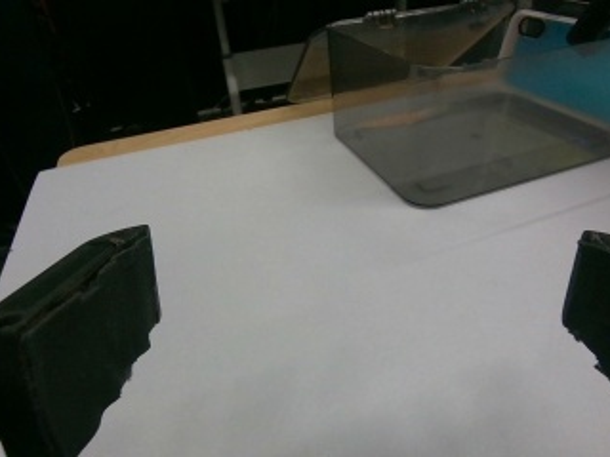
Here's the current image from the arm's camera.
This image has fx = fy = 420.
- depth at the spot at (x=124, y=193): 0.35 m
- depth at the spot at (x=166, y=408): 0.19 m
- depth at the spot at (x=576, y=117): 0.29 m
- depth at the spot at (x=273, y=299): 0.24 m
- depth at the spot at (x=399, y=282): 0.24 m
